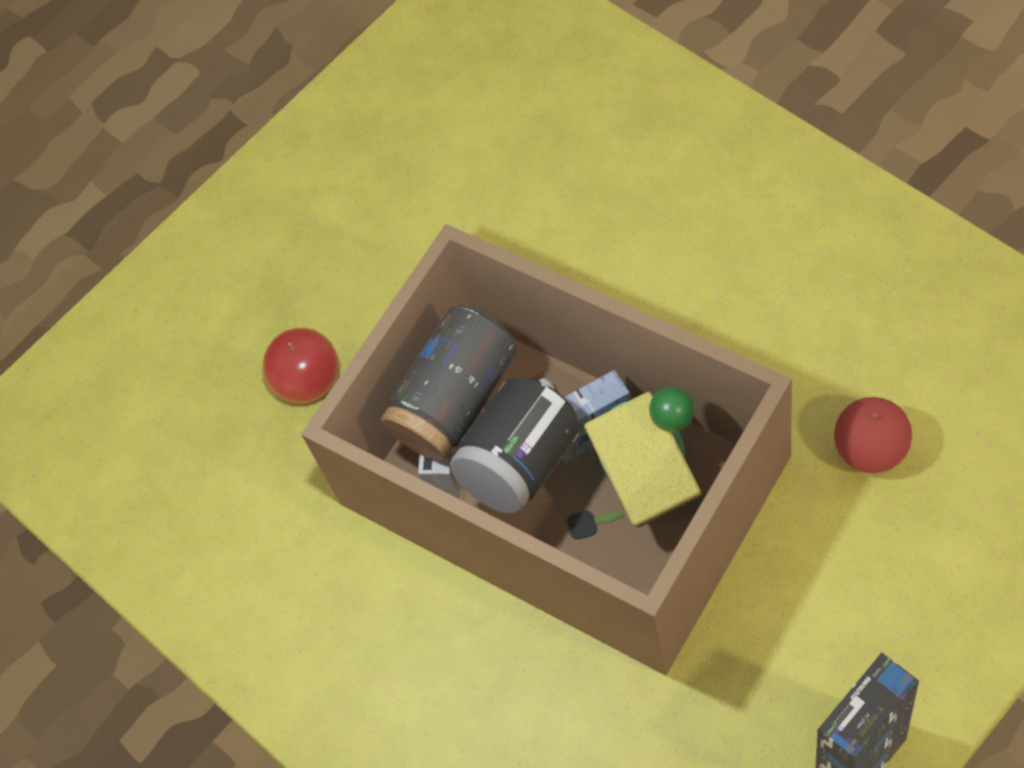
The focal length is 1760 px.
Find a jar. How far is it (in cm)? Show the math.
Position in the image: (515, 444)
Edge pixels: (475, 498), (555, 390)
Size in the image = √((555 - 475)² + (498 - 390)²) = 134 px
True size ≈ 12.9 cm
Distance from the camera = focal length · true size / size in the image = 1760 · 12.9 / 134 = 169.4 cm
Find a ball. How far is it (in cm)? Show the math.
Position in the image: (671, 409)
Edge pixels: (649, 409), (693, 409)
Size in the image = 693 - 649 = 44 px
True size ≈ 4.1 cm
Distance from the camera = focal length · true size / size in the image = 1760 · 4.1 / 44 = 164.0 cm
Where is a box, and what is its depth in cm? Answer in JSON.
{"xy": [869, 719], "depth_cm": 145.1}
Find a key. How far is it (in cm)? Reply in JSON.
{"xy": [588, 523], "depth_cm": 175.3}
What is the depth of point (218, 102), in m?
3.028
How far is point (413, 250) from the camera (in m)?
1.936
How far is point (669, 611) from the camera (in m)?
1.573
